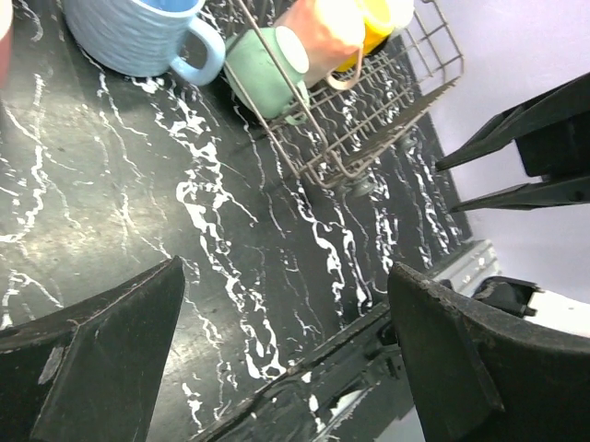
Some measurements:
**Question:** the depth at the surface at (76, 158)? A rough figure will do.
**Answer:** 29 centimeters from the camera.

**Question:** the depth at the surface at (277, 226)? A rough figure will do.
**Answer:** 41 centimeters from the camera.

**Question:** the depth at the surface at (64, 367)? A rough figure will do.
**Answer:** 7 centimeters from the camera.

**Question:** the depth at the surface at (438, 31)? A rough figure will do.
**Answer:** 67 centimeters from the camera.

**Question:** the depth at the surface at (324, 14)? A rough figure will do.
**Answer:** 38 centimeters from the camera.

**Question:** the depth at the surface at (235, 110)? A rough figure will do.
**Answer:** 40 centimeters from the camera.

